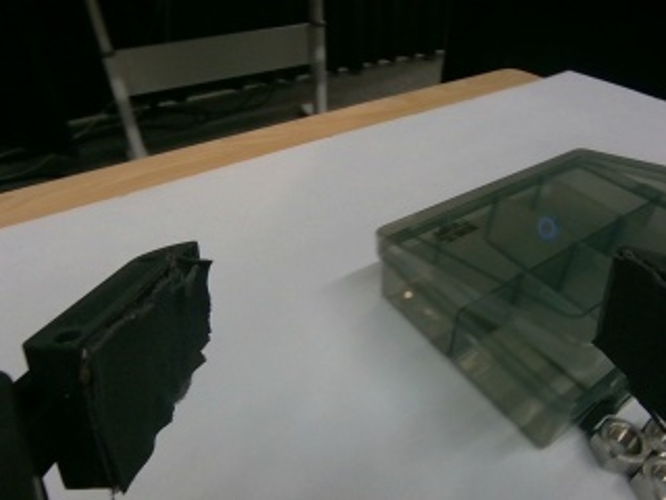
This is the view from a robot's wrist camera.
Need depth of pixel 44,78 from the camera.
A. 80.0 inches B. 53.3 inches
B. 53.3 inches
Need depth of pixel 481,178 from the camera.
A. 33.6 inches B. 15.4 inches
B. 15.4 inches
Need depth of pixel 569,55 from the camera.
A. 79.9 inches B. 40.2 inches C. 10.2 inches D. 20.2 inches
B. 40.2 inches
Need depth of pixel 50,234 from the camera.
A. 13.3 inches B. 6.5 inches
A. 13.3 inches
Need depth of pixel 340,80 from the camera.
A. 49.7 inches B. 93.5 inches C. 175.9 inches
B. 93.5 inches
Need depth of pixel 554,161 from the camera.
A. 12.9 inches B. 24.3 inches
A. 12.9 inches
